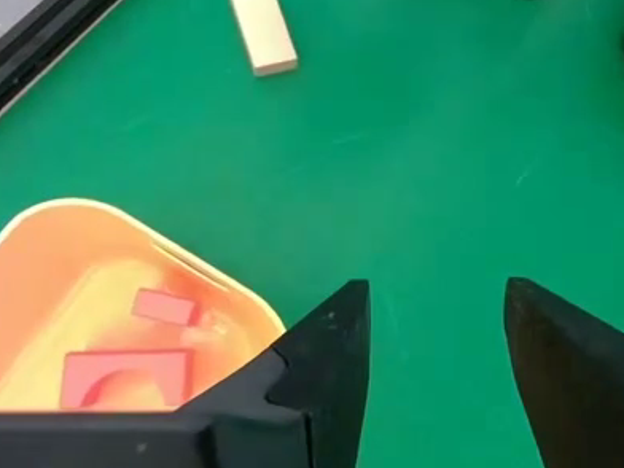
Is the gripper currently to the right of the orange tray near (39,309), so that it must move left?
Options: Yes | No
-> Yes
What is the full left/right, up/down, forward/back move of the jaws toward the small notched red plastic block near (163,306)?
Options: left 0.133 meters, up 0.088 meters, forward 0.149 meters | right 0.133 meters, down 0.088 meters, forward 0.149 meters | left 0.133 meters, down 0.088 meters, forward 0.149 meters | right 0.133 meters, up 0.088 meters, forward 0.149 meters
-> left 0.133 meters, down 0.088 meters, forward 0.149 meters
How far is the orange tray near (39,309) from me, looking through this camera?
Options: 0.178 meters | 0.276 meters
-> 0.276 meters
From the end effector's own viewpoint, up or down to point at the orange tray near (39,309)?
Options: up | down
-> down
